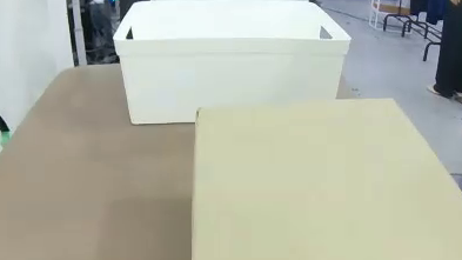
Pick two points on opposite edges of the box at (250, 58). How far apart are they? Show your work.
Real size ~ 32.8 cm
Opposite edges: (121, 64), (344, 54)
Size in the image = sqrt((344 - 121)**2 + (64 - 54)**2) = 223 px
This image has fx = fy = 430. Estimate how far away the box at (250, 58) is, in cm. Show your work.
Depth = focal length * real size / size in the image = 430 * 32.8 / 223 = 63.2 cm
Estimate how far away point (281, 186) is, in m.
0.302
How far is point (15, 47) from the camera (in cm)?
98.4
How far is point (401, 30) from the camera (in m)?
4.162
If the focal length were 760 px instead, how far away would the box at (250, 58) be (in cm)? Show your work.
Depth = focal length * real size / size in the image = 760 * 32.8 / 223 = 111.8 cm
